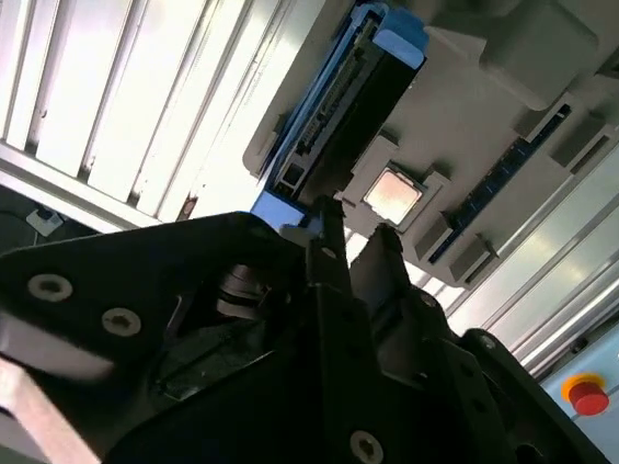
the red button seen at 588,399 - width ... 0.026 m
